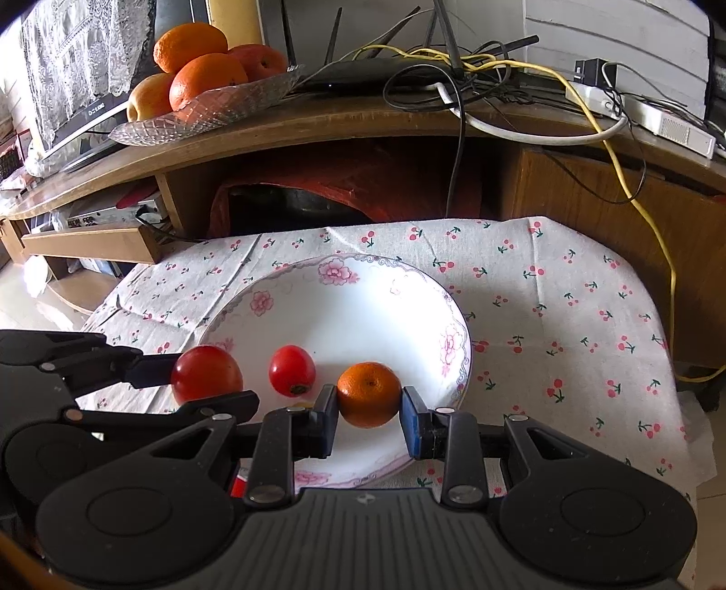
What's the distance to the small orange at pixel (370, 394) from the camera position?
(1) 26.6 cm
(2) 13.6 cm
2
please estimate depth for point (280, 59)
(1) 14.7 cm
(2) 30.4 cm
2
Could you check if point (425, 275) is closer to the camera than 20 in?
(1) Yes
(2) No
1
